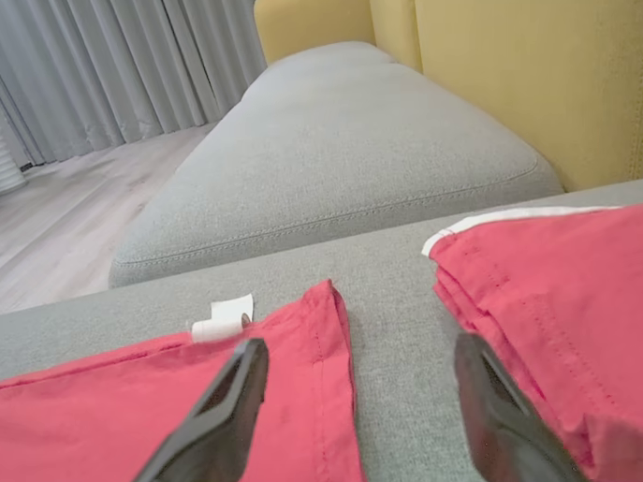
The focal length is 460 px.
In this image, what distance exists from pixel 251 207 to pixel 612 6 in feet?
1.34

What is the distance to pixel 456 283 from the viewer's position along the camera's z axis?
7.76 inches

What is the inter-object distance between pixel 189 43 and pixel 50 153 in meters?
1.35

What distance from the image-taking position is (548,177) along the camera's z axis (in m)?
0.52

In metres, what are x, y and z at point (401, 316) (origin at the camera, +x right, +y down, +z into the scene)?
(0.040, 0.038, 0.228)

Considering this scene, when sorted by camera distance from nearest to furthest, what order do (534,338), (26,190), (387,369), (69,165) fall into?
1. (534,338)
2. (387,369)
3. (26,190)
4. (69,165)

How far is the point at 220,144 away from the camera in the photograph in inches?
33.72

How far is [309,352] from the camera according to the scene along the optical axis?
208 mm

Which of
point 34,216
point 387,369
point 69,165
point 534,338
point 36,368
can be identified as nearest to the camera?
point 534,338

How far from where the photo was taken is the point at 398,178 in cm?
53.1

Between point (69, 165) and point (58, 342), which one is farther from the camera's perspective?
point (69, 165)

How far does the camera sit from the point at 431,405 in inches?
6.70

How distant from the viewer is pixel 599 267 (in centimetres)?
16.9

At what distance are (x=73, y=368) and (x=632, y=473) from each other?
25.3cm

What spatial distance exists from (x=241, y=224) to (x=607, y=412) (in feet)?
1.49

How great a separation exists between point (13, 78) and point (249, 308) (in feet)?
13.16

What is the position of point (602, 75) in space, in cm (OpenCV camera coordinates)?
(27.8, -16.4, 46.4)

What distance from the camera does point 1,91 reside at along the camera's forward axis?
3.53 meters

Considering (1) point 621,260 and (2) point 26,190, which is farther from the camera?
(2) point 26,190

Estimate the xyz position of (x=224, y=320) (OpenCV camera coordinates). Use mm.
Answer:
(-50, 41, 238)

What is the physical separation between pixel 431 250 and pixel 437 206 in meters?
0.30

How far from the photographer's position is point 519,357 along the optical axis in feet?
0.50

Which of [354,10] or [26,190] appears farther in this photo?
[26,190]
